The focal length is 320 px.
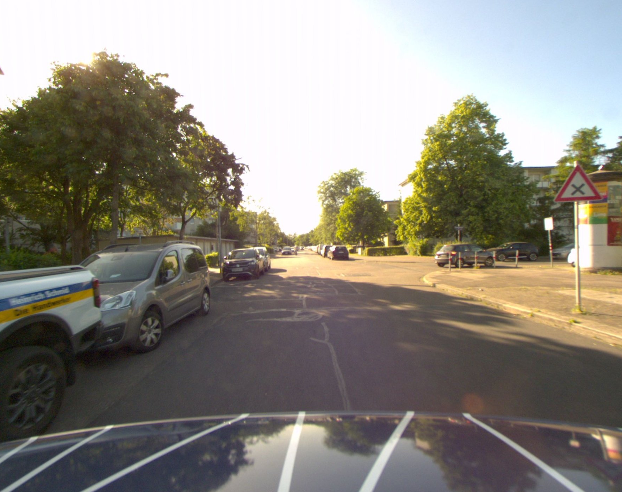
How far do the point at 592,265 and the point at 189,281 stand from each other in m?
15.8

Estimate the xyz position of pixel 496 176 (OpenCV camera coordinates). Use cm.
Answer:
(1880, -704, 3330)

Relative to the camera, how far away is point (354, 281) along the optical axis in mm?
14316

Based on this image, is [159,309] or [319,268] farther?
[319,268]

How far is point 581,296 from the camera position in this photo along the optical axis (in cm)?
864

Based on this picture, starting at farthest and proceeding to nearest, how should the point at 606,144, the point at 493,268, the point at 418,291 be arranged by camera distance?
the point at 606,144, the point at 493,268, the point at 418,291

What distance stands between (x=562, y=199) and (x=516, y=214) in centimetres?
3051

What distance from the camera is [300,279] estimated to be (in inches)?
621

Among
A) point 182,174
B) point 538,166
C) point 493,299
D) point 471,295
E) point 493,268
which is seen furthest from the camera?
point 538,166

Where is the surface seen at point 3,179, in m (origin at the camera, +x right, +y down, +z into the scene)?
(-14.80, -3.17, 15.03)

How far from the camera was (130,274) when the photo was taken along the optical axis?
686 cm

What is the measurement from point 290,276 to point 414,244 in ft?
73.7

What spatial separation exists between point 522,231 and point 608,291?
3480 cm

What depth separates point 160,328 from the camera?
17.1 feet

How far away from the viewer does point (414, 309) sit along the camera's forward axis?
813cm

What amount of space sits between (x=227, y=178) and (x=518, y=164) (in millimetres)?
28436

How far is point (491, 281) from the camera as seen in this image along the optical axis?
12.4m

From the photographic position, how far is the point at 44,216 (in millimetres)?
26321

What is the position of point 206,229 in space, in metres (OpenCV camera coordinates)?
(-18.24, -2.74, 55.39)

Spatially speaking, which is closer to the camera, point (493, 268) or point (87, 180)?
point (87, 180)

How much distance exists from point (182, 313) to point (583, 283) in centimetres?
1315

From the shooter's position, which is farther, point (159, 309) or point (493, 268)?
point (493, 268)

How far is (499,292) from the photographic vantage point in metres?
9.77
